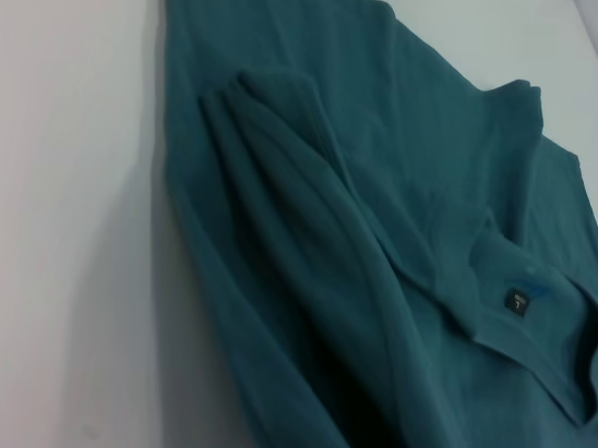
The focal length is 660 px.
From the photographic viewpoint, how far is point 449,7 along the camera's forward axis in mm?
601

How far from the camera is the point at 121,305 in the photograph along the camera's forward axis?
215mm

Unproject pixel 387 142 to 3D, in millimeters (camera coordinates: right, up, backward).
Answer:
(52, 48, -390)

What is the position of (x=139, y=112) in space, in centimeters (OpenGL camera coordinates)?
(-6.2, 4.3, -25.9)

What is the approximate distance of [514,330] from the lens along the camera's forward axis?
1.232ft

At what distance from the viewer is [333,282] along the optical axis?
0.26 meters

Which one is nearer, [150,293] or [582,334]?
[150,293]

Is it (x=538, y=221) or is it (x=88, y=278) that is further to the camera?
(x=538, y=221)

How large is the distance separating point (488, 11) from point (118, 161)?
1.828 feet

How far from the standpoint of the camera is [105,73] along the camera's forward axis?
0.26 meters

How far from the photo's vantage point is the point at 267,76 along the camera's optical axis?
295mm

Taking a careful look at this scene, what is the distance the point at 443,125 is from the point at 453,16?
0.19 meters

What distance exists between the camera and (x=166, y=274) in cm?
23.4

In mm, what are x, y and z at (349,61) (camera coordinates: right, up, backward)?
(30, 98, -399)

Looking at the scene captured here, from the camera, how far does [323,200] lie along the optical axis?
270mm

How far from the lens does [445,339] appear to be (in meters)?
0.34

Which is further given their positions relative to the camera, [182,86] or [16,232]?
[182,86]

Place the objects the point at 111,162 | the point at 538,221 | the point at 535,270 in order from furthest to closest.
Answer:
1. the point at 538,221
2. the point at 535,270
3. the point at 111,162

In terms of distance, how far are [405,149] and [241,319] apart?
210 millimetres

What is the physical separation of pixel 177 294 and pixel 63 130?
2.69 inches

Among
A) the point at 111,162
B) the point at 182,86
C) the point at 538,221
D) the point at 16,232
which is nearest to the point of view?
the point at 16,232

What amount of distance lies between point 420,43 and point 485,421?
0.28 metres

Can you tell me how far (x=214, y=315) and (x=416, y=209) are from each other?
7.10 inches
